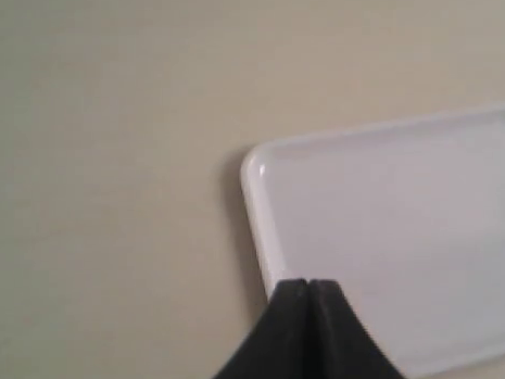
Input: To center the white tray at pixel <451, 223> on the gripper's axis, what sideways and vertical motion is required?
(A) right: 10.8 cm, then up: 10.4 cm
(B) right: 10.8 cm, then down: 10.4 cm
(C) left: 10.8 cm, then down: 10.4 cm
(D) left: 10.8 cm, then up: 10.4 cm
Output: B
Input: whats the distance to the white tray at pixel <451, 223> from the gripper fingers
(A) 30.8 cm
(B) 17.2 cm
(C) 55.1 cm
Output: A
